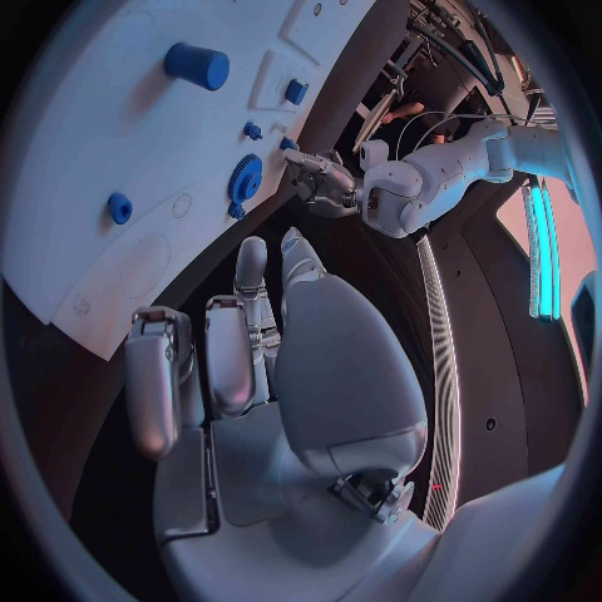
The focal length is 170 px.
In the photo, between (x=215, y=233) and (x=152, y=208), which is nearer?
(x=152, y=208)

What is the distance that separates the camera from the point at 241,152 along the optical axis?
0.167m

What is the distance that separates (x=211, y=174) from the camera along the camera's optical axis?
0.484 ft

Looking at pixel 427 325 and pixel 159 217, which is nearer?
pixel 159 217

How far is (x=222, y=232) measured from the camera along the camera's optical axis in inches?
9.81

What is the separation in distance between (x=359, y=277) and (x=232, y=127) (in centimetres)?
107.0

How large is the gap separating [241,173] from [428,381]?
1600 millimetres

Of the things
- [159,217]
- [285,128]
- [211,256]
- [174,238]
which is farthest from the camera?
[211,256]

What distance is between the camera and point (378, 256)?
4.411ft

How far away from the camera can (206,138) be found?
0.361 ft

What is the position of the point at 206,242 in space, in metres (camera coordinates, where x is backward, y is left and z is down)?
(-0.219, 0.130, -0.067)

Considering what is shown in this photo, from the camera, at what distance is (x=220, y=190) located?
0.178 m

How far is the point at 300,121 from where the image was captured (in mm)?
228

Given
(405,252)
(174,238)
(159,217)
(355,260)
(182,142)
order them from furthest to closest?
(405,252), (355,260), (174,238), (159,217), (182,142)

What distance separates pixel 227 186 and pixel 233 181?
0.012 meters

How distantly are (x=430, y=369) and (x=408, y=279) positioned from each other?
76.5 centimetres

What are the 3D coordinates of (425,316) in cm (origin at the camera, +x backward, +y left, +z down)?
(-147.1, -136.3, 13.8)

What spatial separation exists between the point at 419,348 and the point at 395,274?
577 millimetres

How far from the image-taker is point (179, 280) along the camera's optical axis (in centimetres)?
21.1

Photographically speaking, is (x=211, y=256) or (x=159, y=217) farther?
(x=211, y=256)

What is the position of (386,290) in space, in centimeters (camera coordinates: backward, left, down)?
(-121.4, -71.0, -6.3)

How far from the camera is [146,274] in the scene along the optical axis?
0.434 feet

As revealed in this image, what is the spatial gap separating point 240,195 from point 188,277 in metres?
0.130
